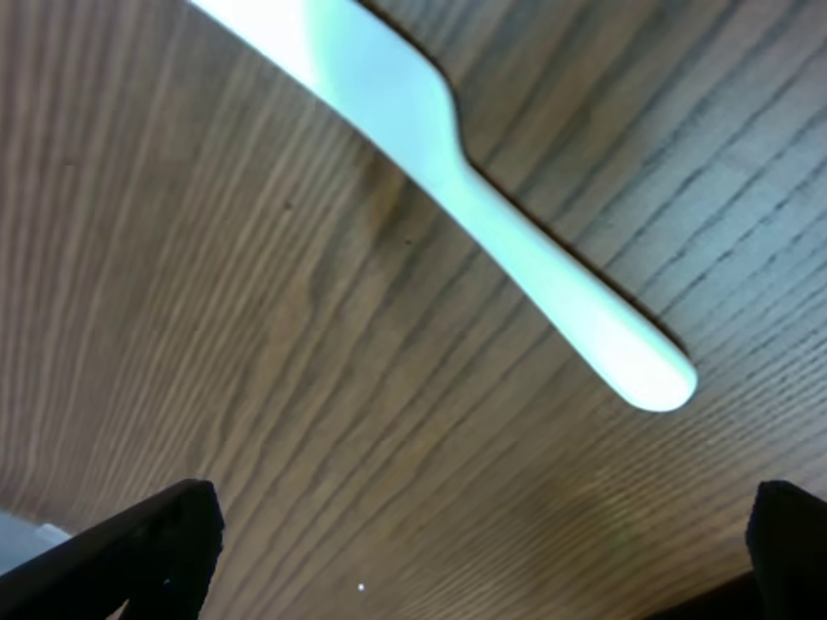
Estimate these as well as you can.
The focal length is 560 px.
Which is the closer of the two, the white plastic utensil at pixel x=326, y=40 or the white handle at pixel x=621, y=343? Format: JSON
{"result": "white plastic utensil"}

how wide the white handle at pixel x=621, y=343 is? Use metres. Format: JSON
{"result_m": 0.017}

